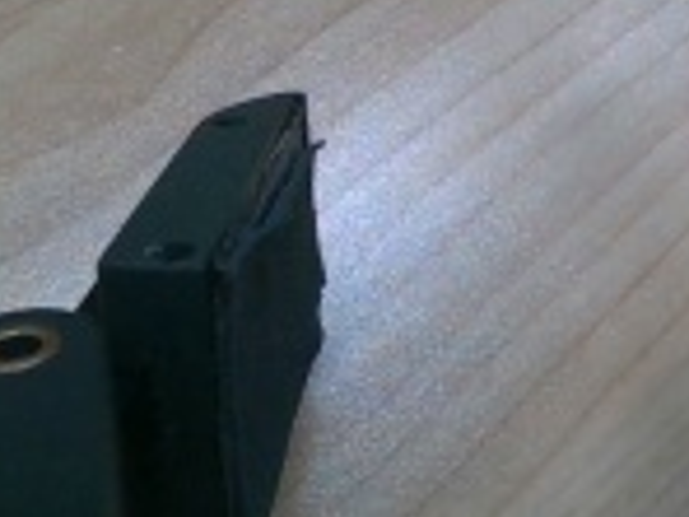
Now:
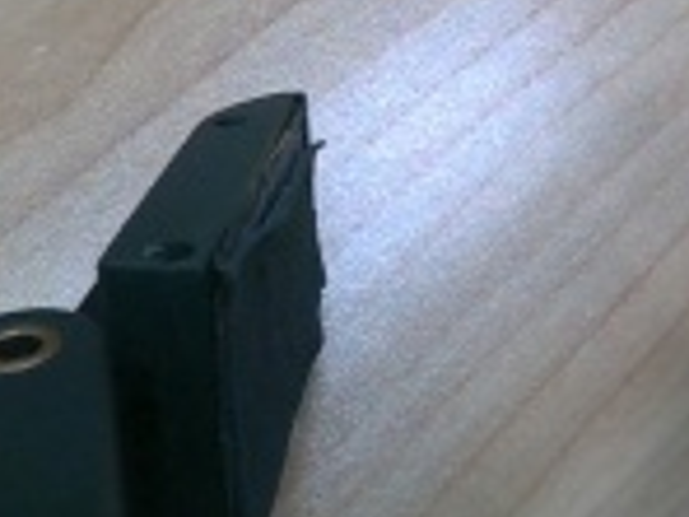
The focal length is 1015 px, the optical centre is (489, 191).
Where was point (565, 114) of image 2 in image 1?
[586, 117]
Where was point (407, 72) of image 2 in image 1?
[445, 76]
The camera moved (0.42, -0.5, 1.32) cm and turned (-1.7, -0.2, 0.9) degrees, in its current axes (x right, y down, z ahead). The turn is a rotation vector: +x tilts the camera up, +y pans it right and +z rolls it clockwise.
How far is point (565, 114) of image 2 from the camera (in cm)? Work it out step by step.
Same point in image 1: (586, 117)
Lens distortion: small
Corrected for the turn = (586, 117) rotated by (1.7, 0.2, -0.9) degrees = (588, 85)
Parallax in y = 85 - 114 = -29 px
Pixels from centre = 85 - 191 = -106 px
Depth = (focal length · move down - pixels from centre · move ahead) / parallax = (1015 · (-0.5) - (-106) · 1.32) / (-29) = (-507.5 - (-139.92)) / (-29) = -367.58 / (-29) = 12.7 cm
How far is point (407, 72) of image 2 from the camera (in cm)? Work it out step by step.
Same point in image 1: (445, 76)
Lens distortion: small
Corrected for the turn = (445, 76) rotated by (1.7, 0.2, -0.9) degrees = (446, 46)
Parallax in x = 446 - 407 = 39 px
Pixels from centre = 446 - 489 = -43 px
Depth = (focal length · move right - pixels from centre · move ahead) / parallax = (1015 · 0.42 - (-43) · 1.32) / 39 = (426.3 - (-56.76)) / 39 = 483.06 / 39 = 12.4 cm
